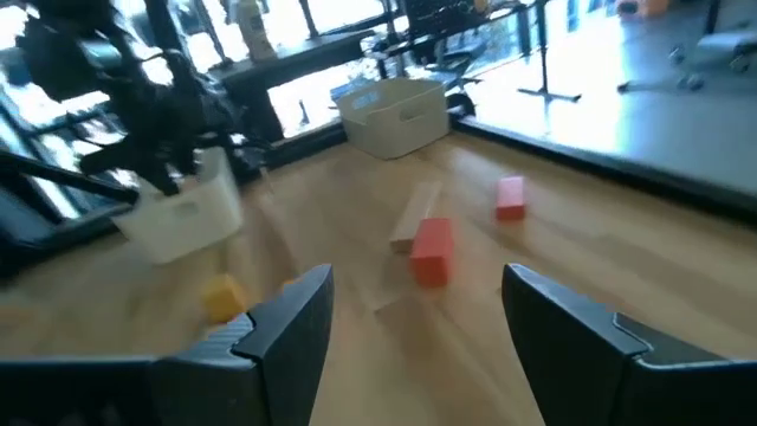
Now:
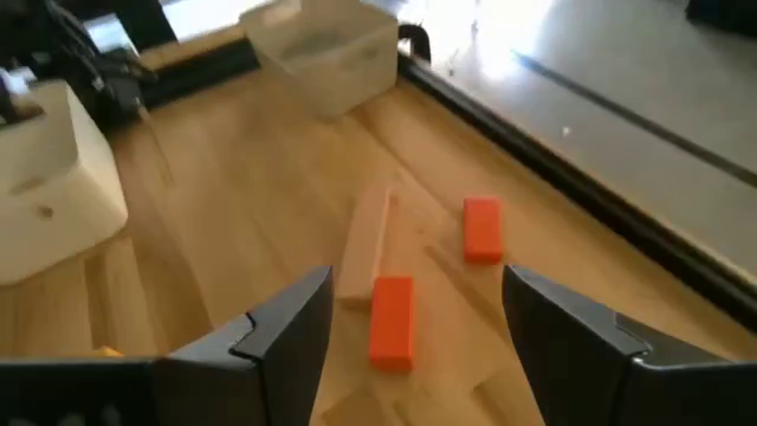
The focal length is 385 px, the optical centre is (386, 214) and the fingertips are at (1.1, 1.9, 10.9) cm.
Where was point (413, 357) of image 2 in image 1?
[447, 263]
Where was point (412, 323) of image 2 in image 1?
[446, 242]
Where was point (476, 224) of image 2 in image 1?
[504, 193]
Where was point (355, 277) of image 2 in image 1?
[405, 232]
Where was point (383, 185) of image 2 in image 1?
[432, 183]
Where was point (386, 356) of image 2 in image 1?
[425, 257]
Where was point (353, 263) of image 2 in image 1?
[404, 224]
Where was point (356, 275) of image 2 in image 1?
[406, 231]
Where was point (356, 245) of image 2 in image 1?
[408, 215]
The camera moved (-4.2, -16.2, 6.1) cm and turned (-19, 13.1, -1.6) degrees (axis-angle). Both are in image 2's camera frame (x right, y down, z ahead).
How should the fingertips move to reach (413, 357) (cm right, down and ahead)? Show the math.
In image 1: (447, 263)
Lens distortion: small
Without the rotation = (447, 263) rotated by (19, -13.1, 1.6) degrees = (358, 134)
Disparity in y = 134 - 357 = -223 px
Pixels from centre = 134 - 214 = -80 px
Depth = (focal length * move down - pixels from centre * move ahead) / disparity = (385 * (-16.2) - (-80) * 6.1) / (-223) = (-6237 - (-488)) / (-223) = -5749 / (-223) = 25.8 cm
Right of the camera = (x - centre x) * depth / focal length = (413 - 386) * 25.8 / 385 = 1.8 cm
Down from the camera = (y - centre y) * depth / focal length = (357 - 214) * 25.8 / 385 = 9.6 cm
From the fingertips = (right, down, depth) - fingertips = (1.8, 9.6, 25.8) - (1.1, 1.9, 10.9) = (0.7, 7.7, 14.9) cm
Would closing now pinch that exact spot? no
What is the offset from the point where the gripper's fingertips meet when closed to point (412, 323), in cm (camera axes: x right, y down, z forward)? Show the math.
In image 1: (446, 242)
Lens distortion: small
Without the rotation = (446, 242) rotated by (19, -13.1, 1.6) degrees = (358, 112)
Disparity in y = 112 - 323 = -211 px
Pixels from centre = 112 - 214 = -102 px
Depth = (focal length * move down - pixels from centre * move ahead) / disparity = (385 * (-16.2) - (-102) * 6.1) / (-211) = (-6237 - (-622.2)) / (-211) = -5614.8 / (-211) = 26.6 cm
Right of the camera = (x - centre x) * depth / focal length = (412 - 386) * 26.6 / 385 = 1.8 cm
Down from the camera = (y - centre y) * depth / focal length = (323 - 214) * 26.6 / 385 = 7.5 cm
From the fingertips = (right, down, depth) - fingertips = (1.8, 7.5, 26.6) - (1.1, 1.9, 10.9) = (0.7, 5.6, 15.7) cm
Would closing now pinch that exact spot? no
